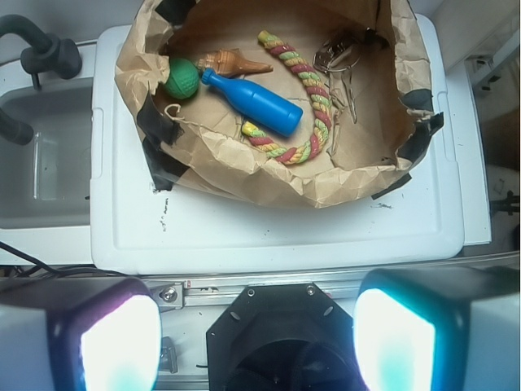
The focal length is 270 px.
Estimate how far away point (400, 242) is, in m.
0.295
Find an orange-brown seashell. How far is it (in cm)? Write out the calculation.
Pixel: (235, 63)
Edge pixels: (196, 63), (264, 63)
Span in pixels = 264 - 196 = 68 px
Real span ~ 7.5 cm
Distance from the camera = focal length * real span / span in pixels = 270 * 7.5 / 68 = 29.8 cm
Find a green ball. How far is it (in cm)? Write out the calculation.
Pixel: (183, 79)
Edge pixels: (178, 99), (187, 60)
Span in pixels = sqrt((187 - 178)**2 + (99 - 60)**2) = 40 px
Real span ~ 4.2 cm
Distance from the camera = focal length * real span / span in pixels = 270 * 4.2 / 40 = 28.4 cm
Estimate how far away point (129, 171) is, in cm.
30.4
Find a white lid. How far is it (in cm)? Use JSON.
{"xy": [285, 227], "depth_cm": 29.6}
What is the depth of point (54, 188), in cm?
32.4
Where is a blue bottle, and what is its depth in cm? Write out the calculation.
Pixel: (257, 103)
Edge pixels: (203, 73), (297, 125)
Span in pixels = sqrt((297 - 203)**2 + (125 - 73)**2) = 107 px
Real span ~ 11.1 cm
Distance from the camera = focal length * real span / span in pixels = 270 * 11.1 / 107 = 28.0 cm
